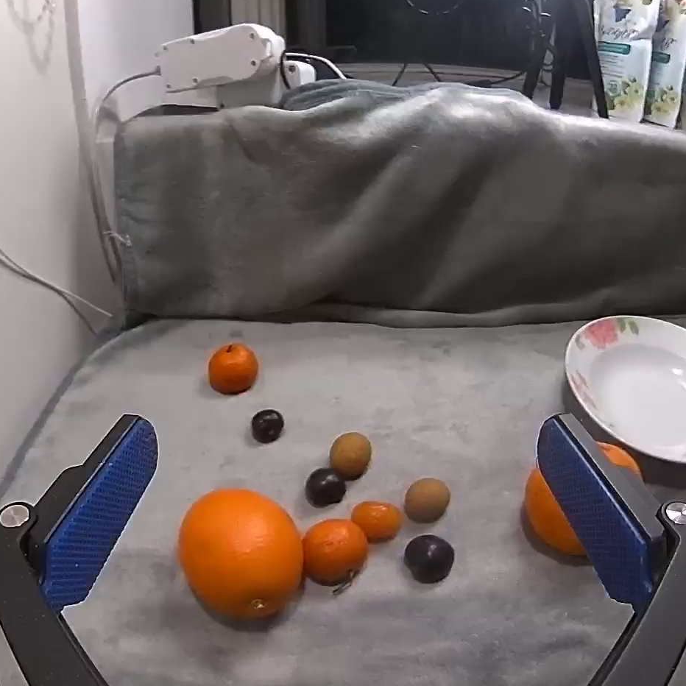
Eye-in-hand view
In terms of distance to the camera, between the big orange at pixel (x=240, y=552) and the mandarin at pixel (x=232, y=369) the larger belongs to the mandarin.
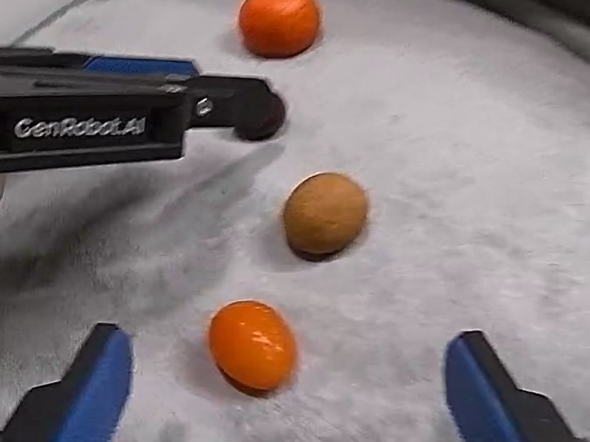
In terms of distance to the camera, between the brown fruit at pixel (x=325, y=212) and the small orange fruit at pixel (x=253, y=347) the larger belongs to the brown fruit.
